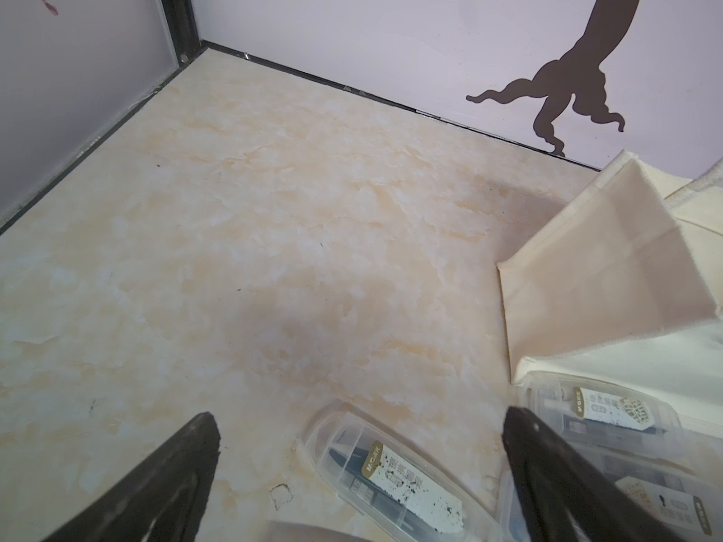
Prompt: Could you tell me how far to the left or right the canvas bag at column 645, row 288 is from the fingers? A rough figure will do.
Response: right: 0.18 m

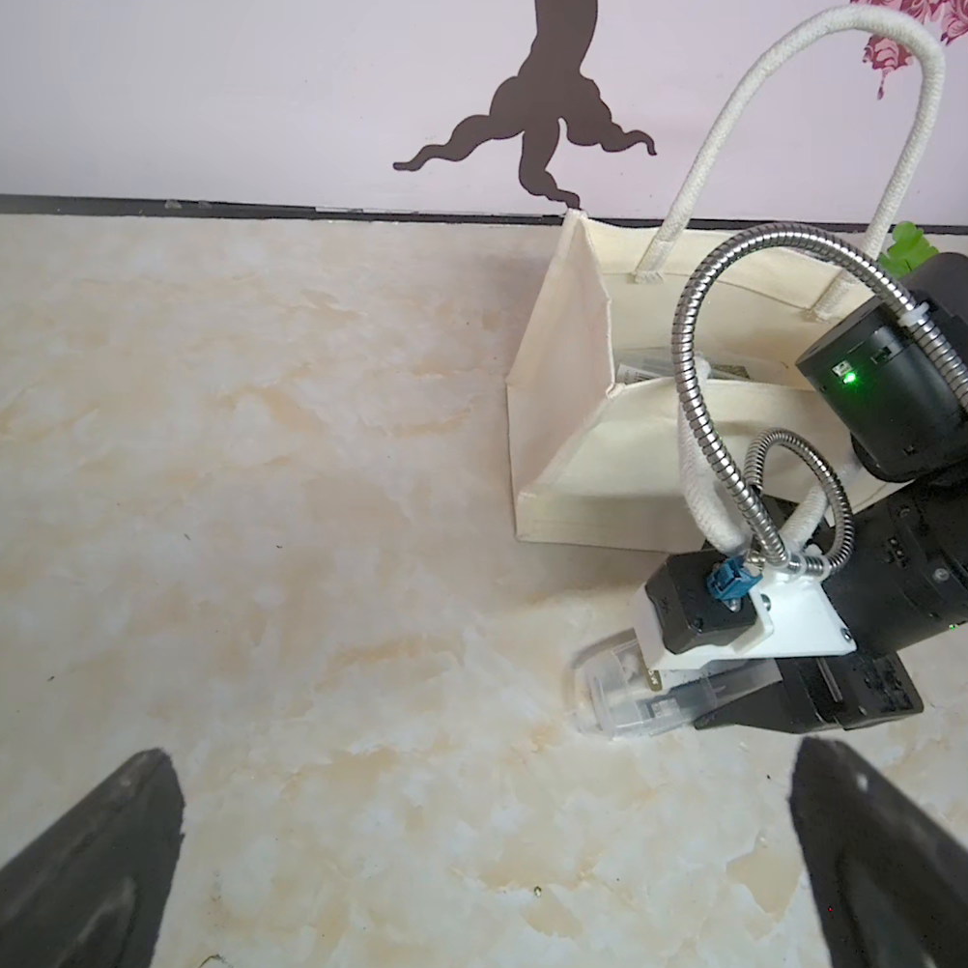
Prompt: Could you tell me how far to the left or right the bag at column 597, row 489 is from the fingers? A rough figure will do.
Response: right: 0.07 m

